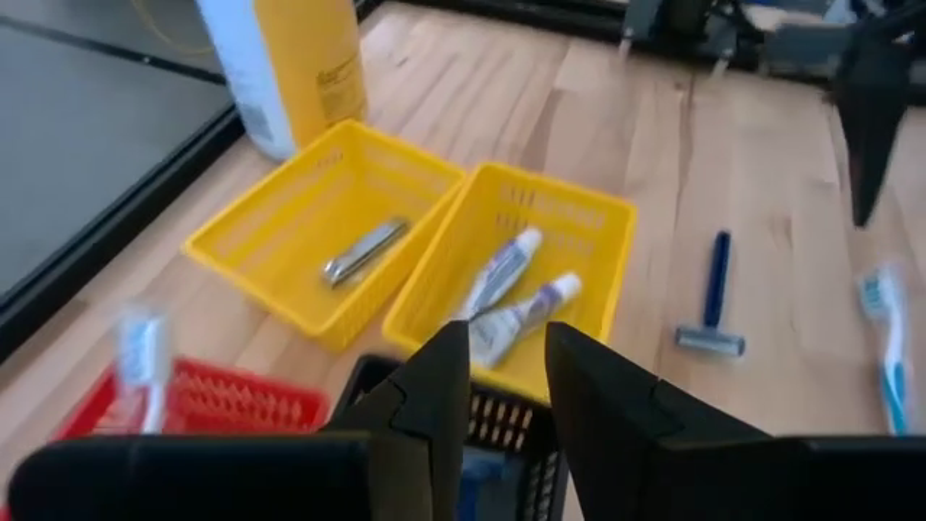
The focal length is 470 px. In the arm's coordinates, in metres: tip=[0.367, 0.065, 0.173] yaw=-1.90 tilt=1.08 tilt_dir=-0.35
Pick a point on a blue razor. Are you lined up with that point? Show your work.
Blue razor: pixel (715, 295)
Where the gripper would land if lowered vertically: below the image
Error right in the image: about 0.171 m
Error up in the image: about 0.143 m
Image right, in the arm's axes = (cos(yaw), sin(yaw)) = (cos(-1.90), sin(-1.90)) = (-0.323, -0.946)
Image up, in the arm's axes = (-sin(yaw), cos(yaw)) = (0.946, -0.323)
Move = error right * image right + error up * image up = 0.171 * (-0.323, -0.946) + 0.143 * (0.946, -0.323) = (0.080, -0.208) m
New position = tip + move = (0.367, 0.065) + (0.080, -0.208) = (0.447, -0.143) m
Distance to move = sqrt(0.080^2 + (-0.208)^2) = 0.223 m
Lined up (within 0.02 m)? 0.223 >= 0.02, so no
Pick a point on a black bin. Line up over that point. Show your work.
Black bin: pixel (498, 433)
Where the gripper would land if lowered vertically: below the image
Error right in the image: about 0.013 m
Error up in the image: about 0.042 m
Image right, in the arm's axes = (cos(yaw), sin(yaw)) = (cos(-1.90), sin(-1.90)) = (-0.323, -0.946)
Image up, in the arm's axes = (-sin(yaw), cos(yaw)) = (0.946, -0.323)
Move = error right * image right + error up * image up = 0.013 * (-0.323, -0.946) + 0.042 * (0.946, -0.323) = (0.036, -0.026) m
New position = tip + move = (0.367, 0.065) + (0.036, -0.026) = (0.403, 0.039) m
Distance to move = sqrt(0.036^2 + (-0.026)^2) = 0.044 m
Lined up before the move (within 0.02 m)? 0.044 >= 0.02, so no
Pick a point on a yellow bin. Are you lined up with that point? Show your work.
Yellow bin: pixel (596, 230)
Where the gripper would land if lowered vertically: below the image
Error right in the image: about 0.086 m
Error up in the image: about 0.176 m
Image right, in the arm's axes = (cos(yaw), sin(yaw)) = (cos(-1.90), sin(-1.90)) = (-0.323, -0.946)
Image up, in the arm's axes = (-sin(yaw), cos(yaw)) = (0.946, -0.323)
Move = error right * image right + error up * image up = 0.086 * (-0.323, -0.946) + 0.176 * (0.946, -0.323) = (0.139, -0.138) m
New position = tip + move = (0.367, 0.065) + (0.139, -0.138) = (0.506, -0.073) m
Distance to move = sqrt(0.139^2 + (-0.138)^2) = 0.196 m
Lined up (within 0.02 m)? 0.196 >= 0.02, so no
